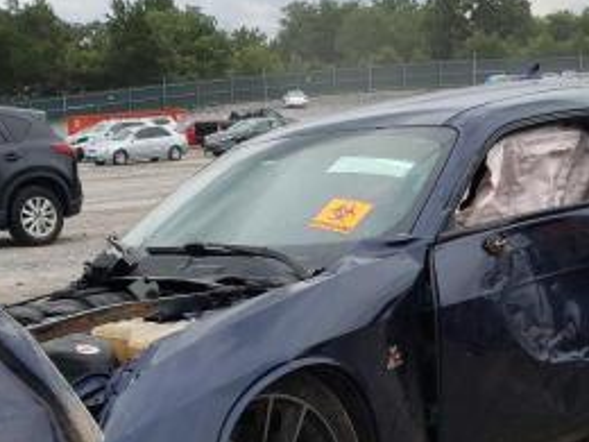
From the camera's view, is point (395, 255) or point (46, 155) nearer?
point (395, 255)

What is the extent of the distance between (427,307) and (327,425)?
1.86ft

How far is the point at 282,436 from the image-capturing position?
138 inches

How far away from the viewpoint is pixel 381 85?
67.0 m

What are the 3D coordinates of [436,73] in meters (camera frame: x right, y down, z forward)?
(7.56, -7.85, 68.34)

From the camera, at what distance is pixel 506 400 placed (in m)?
4.14

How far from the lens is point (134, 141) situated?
41.4m

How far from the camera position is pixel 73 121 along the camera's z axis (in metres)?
57.3

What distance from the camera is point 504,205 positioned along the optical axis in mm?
4455

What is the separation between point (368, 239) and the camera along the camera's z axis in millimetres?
4132

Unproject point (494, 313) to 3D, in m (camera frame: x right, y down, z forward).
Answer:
(0.66, 0.31, 4.11)

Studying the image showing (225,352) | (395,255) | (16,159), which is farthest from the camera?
(16,159)

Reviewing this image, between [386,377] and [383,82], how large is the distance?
63.7 meters

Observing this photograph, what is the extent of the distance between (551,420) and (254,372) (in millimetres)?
1425

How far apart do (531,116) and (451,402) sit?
4.40 feet

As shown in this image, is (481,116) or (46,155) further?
(46,155)

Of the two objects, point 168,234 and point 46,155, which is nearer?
point 168,234

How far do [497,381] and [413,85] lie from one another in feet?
208

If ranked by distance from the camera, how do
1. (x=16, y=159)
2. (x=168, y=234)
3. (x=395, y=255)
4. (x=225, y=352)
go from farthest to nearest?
(x=16, y=159)
(x=168, y=234)
(x=395, y=255)
(x=225, y=352)

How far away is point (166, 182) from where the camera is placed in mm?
27820

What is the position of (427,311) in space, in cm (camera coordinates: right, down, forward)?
(42, 29, 392)

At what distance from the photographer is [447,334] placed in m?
3.94

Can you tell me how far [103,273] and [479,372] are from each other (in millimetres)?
1452
